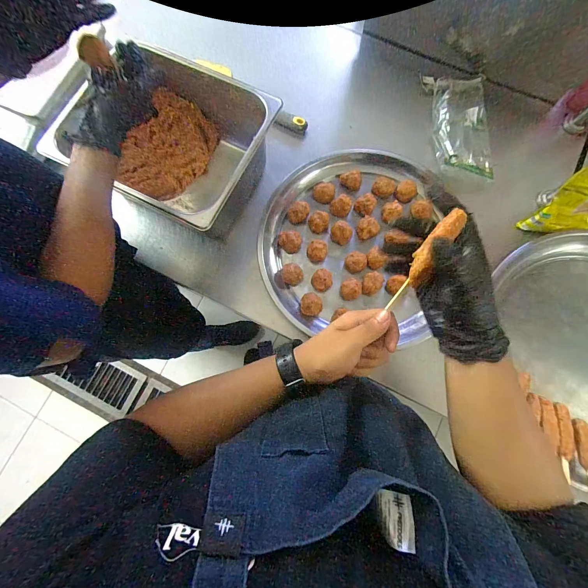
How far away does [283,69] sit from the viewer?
2.352 ft

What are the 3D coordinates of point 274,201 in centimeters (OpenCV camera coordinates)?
(-3.9, -18.2, 60.0)

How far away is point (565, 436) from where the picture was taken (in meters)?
0.50

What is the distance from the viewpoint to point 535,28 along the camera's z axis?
60.8 centimetres

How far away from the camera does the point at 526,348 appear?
563 mm

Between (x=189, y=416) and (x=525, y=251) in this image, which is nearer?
(x=189, y=416)

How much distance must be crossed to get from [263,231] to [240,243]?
0.187 ft

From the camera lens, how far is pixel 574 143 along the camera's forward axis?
669 millimetres

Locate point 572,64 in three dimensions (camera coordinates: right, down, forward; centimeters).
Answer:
(55.6, -45.7, 60.9)

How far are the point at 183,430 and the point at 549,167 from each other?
93.2cm

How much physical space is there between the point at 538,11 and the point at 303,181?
56.2 cm

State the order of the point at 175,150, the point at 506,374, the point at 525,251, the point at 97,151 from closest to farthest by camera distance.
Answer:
the point at 506,374 → the point at 97,151 → the point at 525,251 → the point at 175,150

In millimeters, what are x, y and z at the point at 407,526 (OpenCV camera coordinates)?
(75, 154, 202)

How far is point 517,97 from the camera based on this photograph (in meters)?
0.70

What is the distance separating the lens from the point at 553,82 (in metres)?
0.64

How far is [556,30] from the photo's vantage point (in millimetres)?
591

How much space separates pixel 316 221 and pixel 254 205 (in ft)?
0.43

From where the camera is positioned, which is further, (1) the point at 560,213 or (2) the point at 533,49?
(2) the point at 533,49

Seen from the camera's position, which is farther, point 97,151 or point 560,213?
point 560,213

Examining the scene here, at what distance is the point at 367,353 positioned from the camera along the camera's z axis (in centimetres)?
34.1

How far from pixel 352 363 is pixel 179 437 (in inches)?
7.92

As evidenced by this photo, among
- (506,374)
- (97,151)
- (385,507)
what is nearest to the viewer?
(385,507)

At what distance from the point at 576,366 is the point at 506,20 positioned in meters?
0.70
